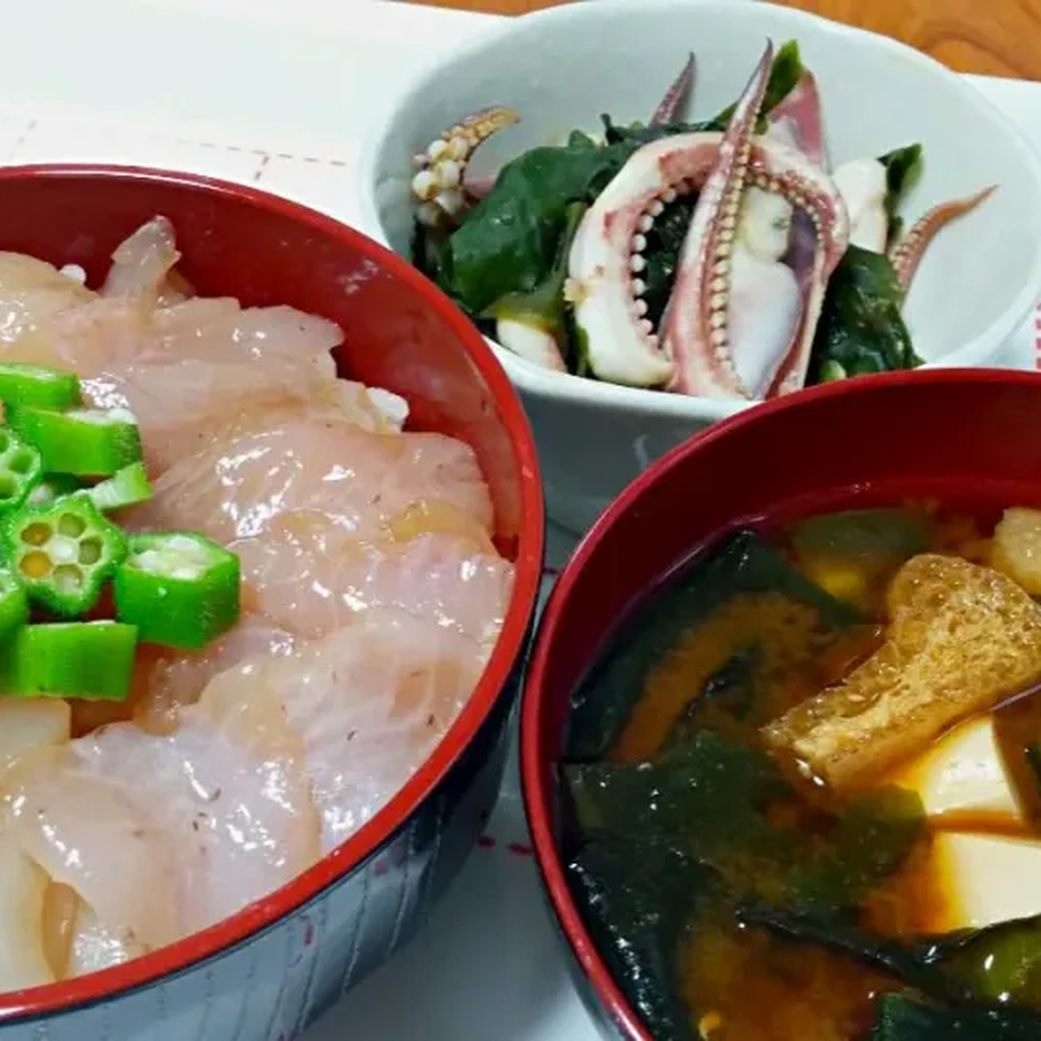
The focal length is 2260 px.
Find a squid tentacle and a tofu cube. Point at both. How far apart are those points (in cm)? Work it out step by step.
Squid tentacle: at (452, 164), depth ≈ 32.3 cm
Tofu cube: at (1032, 893), depth ≈ 24.2 cm
Offset in the image plane ≈ 11.0 cm
Depth offset = 32.3 - 24.2 = 8.1 cm
Distance = sqrt(offset in the image plane^2 + depth offset^2) = sqrt(11.0^2 + 8.1^2) = 13.7 cm
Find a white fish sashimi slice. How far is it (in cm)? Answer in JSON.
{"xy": [317, 480], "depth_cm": 26.4}
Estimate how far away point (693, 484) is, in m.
0.268
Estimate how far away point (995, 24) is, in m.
0.430
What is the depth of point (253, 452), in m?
0.266
